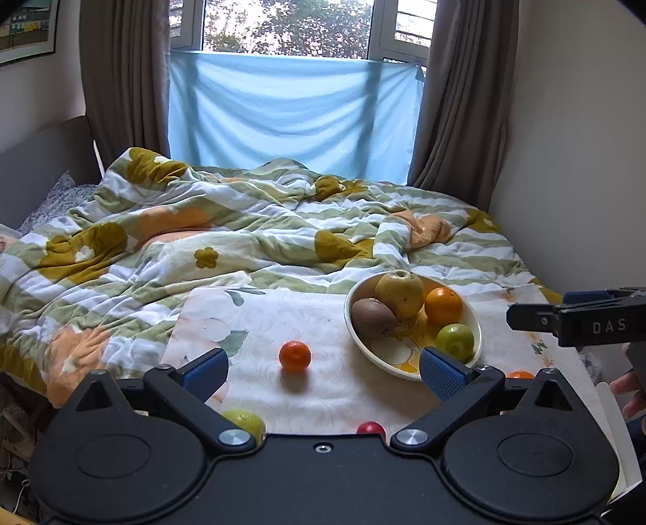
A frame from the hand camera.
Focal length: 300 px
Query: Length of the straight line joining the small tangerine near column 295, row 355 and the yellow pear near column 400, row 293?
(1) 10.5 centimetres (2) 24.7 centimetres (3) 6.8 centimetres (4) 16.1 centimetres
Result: 4
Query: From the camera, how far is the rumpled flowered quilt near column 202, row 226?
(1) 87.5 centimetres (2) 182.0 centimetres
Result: 1
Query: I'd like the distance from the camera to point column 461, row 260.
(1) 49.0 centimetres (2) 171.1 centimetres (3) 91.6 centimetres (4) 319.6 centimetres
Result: 3
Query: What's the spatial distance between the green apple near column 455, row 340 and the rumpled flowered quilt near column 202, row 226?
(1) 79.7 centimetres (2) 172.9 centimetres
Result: 1
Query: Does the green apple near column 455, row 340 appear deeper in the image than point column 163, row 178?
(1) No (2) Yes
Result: 1
